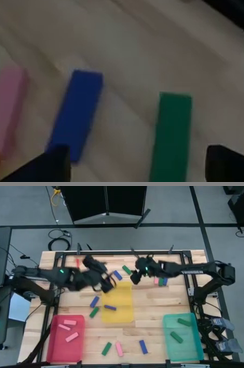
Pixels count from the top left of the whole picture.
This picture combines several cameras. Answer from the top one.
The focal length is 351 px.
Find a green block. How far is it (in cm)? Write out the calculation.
Location: (170, 139)
Edges: (155, 141), (189, 144)
Span in pixels = sqrt((189 - 155)^2 + (144 - 141)^2) = 34 px
Real span: about 2.5 cm
Distance = focal length * real span / span in pixels = 351 * 2.5 / 34 = 25.8 cm
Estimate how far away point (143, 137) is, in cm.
27.3
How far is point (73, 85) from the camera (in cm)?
28.5
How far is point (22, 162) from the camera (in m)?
0.268
